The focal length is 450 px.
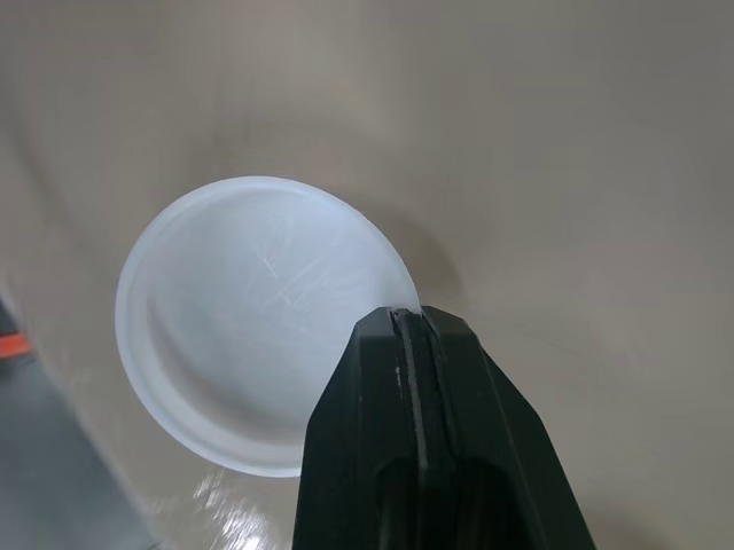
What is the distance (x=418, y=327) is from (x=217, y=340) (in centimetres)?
4.9

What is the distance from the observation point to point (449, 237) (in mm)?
98

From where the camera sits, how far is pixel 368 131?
3.83 inches

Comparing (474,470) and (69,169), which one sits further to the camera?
(69,169)

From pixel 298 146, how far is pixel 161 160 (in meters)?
0.031

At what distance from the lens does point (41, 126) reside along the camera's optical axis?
0.331ft

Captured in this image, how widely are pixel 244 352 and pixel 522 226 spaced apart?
0.229ft

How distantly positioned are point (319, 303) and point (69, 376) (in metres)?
0.063

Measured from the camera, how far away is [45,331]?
0.346ft

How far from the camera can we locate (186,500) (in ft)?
0.350

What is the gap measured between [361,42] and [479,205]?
1.71 inches

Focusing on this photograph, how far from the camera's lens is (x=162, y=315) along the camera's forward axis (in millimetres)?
100

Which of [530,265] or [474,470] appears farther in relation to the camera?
[530,265]

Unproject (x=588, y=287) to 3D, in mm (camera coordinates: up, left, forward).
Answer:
(-2, -48, 98)

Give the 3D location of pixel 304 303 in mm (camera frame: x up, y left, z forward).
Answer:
(-6, 15, 104)

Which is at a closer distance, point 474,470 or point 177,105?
point 474,470

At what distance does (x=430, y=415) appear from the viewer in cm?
6.3

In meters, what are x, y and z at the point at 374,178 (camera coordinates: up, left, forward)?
(0.021, -0.001, 0.098)

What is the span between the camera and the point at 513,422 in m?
0.062

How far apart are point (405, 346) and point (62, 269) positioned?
83 millimetres

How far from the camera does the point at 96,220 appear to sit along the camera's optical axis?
0.102 metres
